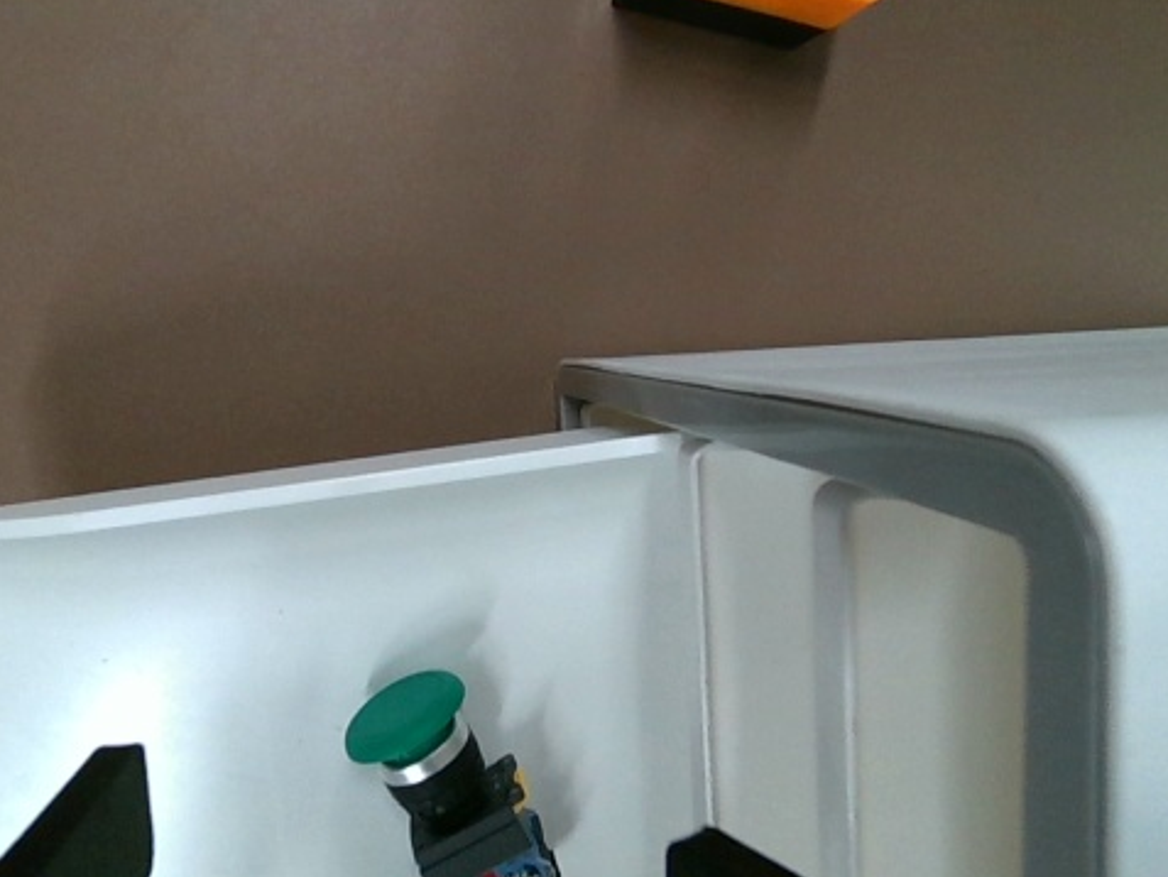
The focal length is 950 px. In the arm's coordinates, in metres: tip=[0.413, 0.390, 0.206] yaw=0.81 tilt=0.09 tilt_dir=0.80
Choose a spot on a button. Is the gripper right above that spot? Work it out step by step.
Button: at (444, 804)
Going straight down, the gripper lands at: (414, 559)
Error right in the image: about 0.006 m
Error up in the image: about -0.066 m
Image right, in the arm's axes = (cos(yaw), sin(yaw)) = (cos(0.81), sin(0.81)) = (0.689, 0.724)
Image up, in the arm's axes = (-sin(yaw), cos(yaw)) = (-0.724, 0.689)
Move = error right * image right + error up * image up = 0.006 * (0.689, 0.724) + (-0.066) * (-0.724, 0.689) = (0.052, -0.041) m
Goal = tip + move = (0.413, 0.390) + (0.052, -0.041) = (0.465, 0.349) m
Distance to move = sqrt(0.052^2 + (-0.041)^2) = 0.066 m
Lined up (within 0.02 m)? 0.066 >= 0.02, so no
